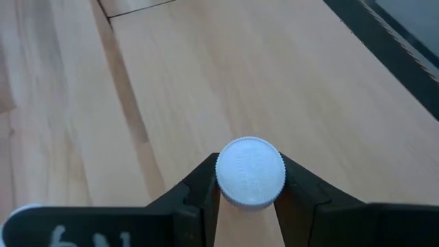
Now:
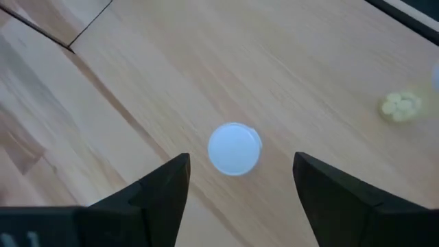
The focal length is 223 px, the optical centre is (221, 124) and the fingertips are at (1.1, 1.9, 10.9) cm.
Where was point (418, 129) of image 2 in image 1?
out of view
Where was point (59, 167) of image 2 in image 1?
[18, 132]
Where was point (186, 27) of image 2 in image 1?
[234, 48]
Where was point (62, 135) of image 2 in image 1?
[45, 100]
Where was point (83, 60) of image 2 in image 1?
[117, 37]
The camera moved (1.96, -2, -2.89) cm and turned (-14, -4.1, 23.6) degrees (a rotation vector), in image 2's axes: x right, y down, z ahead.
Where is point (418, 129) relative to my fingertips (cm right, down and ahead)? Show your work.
Match in image 1: out of view, so can't triangulate
Depth by eye ≈ 15.3 cm
Right of the camera ≈ 13.7 cm
Down from the camera ≈ 0.3 cm
From the fingertips = (right, down, depth) - fingertips = (13.7, 0.3, 15.3) - (1.1, 1.9, 10.9) = (12.6, -1.6, 4.4) cm
Is that point where the fingertips would close? no
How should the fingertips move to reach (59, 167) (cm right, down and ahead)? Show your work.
Match in image 1: (18, 132)
Lens distortion: small
Without the rotation = (18, 132) rotated by (14, 4.1, -23.6) degrees = (57, 152)
Shift in y = 152 - 167 = -15 px
Pixels from centre = 152 - 124 = 28 px
Depth = (focal length × move down - pixels from centre × move ahead) / shift = (223 × (-2) - 28 × (-2.89)) / (-15) = (-446 - (-80.92)) / (-15) = -365.08 / (-15) = 24.3 cm
Right of the camera ≈ -18.0 cm
Down from the camera ≈ 4.7 cm
From the fingertips = (right, down, depth) - fingertips = (-18.0, 4.7, 24.3) - (1.1, 1.9, 10.9) = (-19.1, 2.8, 13.4) cm
Is that point where the fingertips would close? no
